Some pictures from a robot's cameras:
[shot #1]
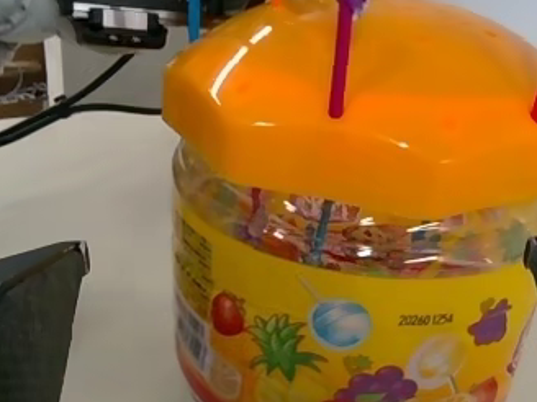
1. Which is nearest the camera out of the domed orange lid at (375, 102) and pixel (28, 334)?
Pixel (28, 334).
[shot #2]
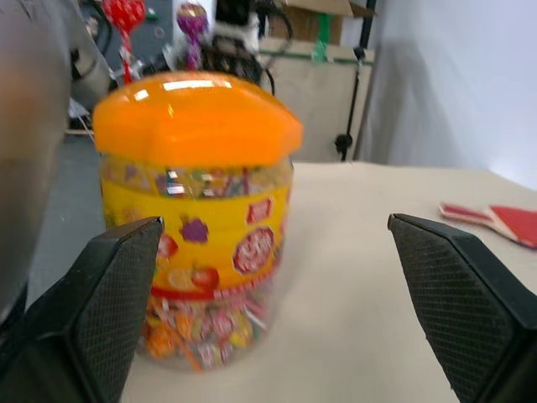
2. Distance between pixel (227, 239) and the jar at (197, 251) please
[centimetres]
~1.9 cm.
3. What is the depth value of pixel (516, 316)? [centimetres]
~5.6 cm.
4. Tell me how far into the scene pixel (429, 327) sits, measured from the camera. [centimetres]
~8.1 cm.
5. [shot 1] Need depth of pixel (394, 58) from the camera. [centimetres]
~17.3 cm.
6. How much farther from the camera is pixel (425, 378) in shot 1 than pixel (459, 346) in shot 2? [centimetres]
12.1 cm.
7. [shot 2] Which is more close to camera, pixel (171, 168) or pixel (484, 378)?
Pixel (484, 378).
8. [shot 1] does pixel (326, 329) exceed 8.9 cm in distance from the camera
Yes.
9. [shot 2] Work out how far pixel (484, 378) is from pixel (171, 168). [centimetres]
~16.2 cm.
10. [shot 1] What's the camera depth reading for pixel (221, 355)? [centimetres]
~20.8 cm.
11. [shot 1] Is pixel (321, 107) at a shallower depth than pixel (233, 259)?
Yes.
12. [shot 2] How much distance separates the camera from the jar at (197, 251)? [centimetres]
~20.1 cm.
